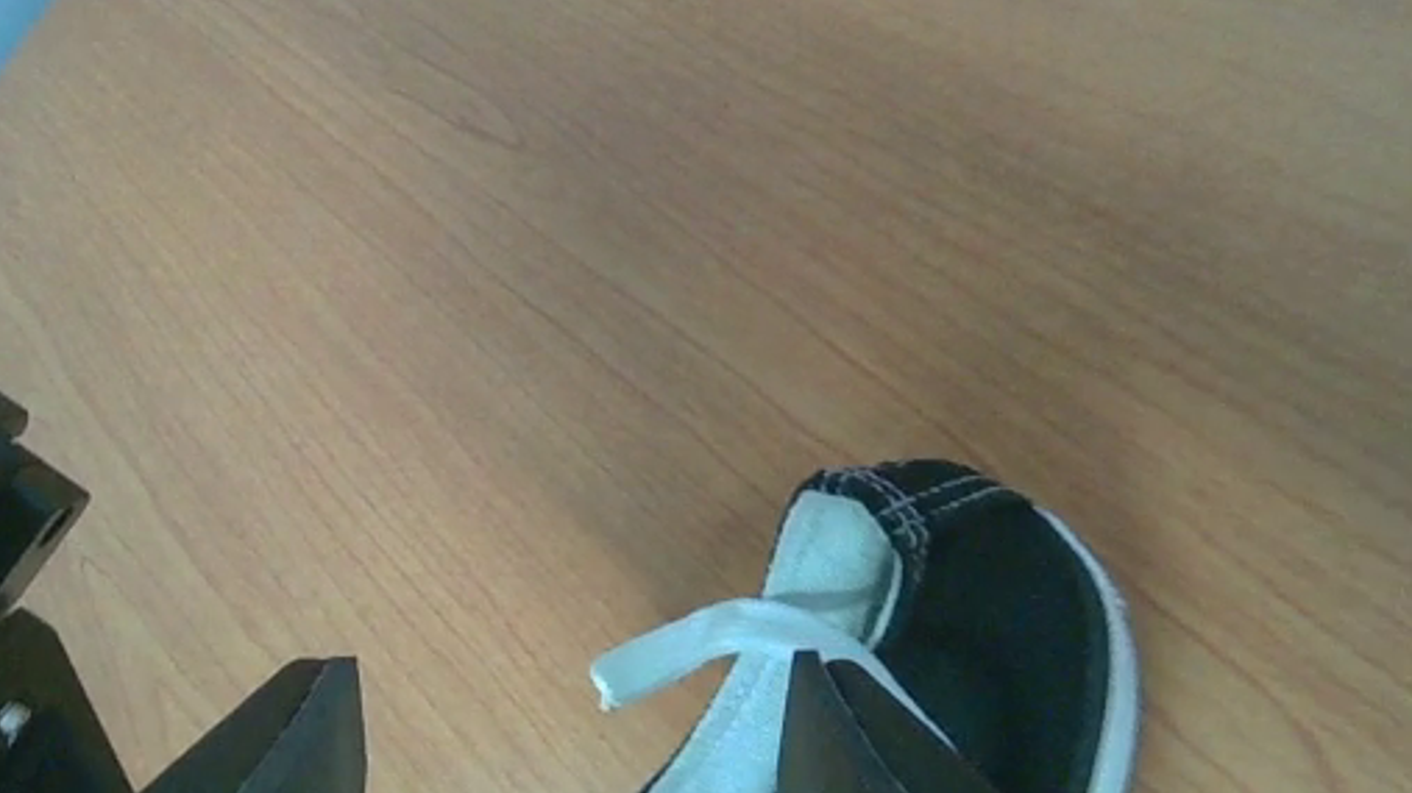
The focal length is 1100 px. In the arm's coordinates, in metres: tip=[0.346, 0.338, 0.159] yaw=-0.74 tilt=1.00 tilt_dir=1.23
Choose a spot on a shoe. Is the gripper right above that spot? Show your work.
Shoe: pixel (920, 574)
Where the gripper would land: (967, 789)
Gap right in the image ≈ 0.010 m (as if seen from straight overhead; perspective puts the point's pixel left of the landing spot)
Gap up in the image ≈ 0.029 m
Image right, in the arm's axes = (cos(yaw), sin(yaw)) = (cos(-0.74), sin(-0.74)) = (0.738, -0.674)
Image up, in the arm's axes = (-sin(yaw), cos(yaw)) = (0.674, 0.738)
Move = gap right × image right + gap up × image up = 0.010 × (0.738, -0.674) + 0.029 × (0.674, 0.738) = (0.027, 0.015) m
Goal = tip + move = (0.346, 0.338) + (0.027, 0.015) = (0.373, 0.353) m
Distance to move = √(0.027² + 0.015²) = 0.031 m
Lined up (within 0.02 m)? 0.031 ≥ 0.02, so no
